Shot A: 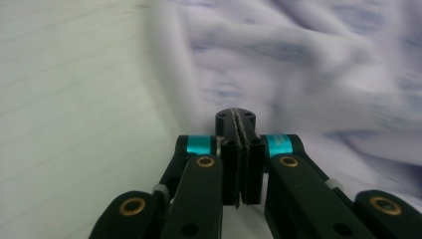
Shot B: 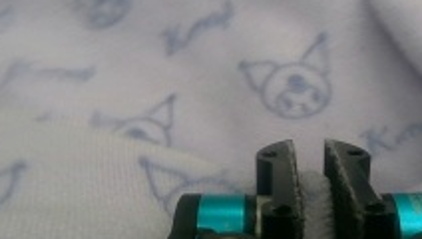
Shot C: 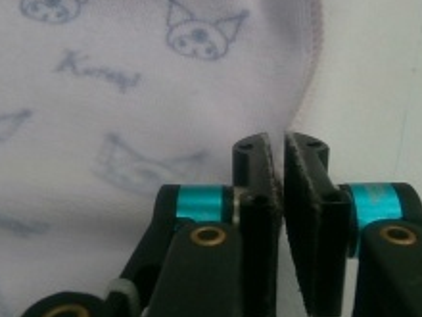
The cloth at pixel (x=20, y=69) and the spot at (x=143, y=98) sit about 3.8 cm from each other.
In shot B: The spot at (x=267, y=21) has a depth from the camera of 15.4 cm.
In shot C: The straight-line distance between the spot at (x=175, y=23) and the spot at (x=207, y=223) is 8.9 cm.
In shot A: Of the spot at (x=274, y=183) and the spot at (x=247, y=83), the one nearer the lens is the spot at (x=274, y=183).
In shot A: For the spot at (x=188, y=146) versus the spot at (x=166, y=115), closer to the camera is the spot at (x=188, y=146).
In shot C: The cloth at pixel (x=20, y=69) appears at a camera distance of 12.6 cm.
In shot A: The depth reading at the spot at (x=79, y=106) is 12.4 cm.
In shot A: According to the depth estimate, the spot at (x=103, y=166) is 10.8 cm from the camera.
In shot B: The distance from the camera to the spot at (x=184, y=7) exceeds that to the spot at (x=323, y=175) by 6.2 cm.
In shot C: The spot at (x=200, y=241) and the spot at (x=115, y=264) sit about 3.3 cm from each other.
